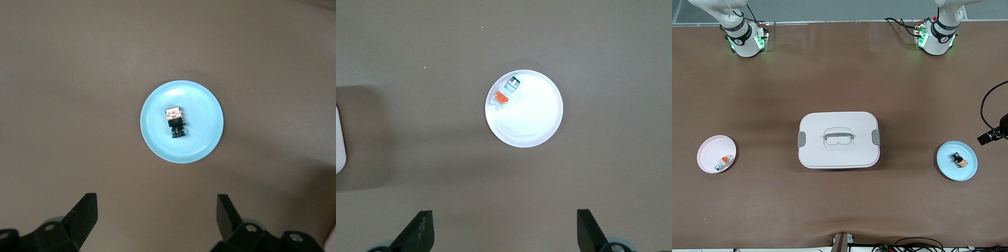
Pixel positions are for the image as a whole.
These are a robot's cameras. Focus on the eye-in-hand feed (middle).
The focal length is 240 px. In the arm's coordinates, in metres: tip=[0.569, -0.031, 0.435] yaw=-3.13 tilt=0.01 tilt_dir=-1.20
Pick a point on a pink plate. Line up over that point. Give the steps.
Pink plate: pixel (538, 125)
Going straight down, the gripper lands at: (516, 131)
Error right in the image ≈ 0.054 m
Error up in the image ≈ 0.014 m
Image right, in the arm's axes = (cos(yaw), sin(yaw)) = (cos(-3.13), sin(-3.13)) = (-1.000, -0.012)
Image up, in the arm's axes = (-sin(yaw), cos(yaw)) = (0.012, -1.000)
Move = error right × image right + error up × image up = 0.054 × (-1.000, -0.012) + 0.014 × (0.012, -1.000) = (-0.054, -0.015) m
Target = tip + move = (0.569, -0.031) + (-0.054, -0.015) = (0.515, -0.046) m
Length of the move = √((-0.054)² + (-0.015)²) = 0.056 m
Already lined up (within 0.02 m)? 0.056 ≥ 0.02, so no
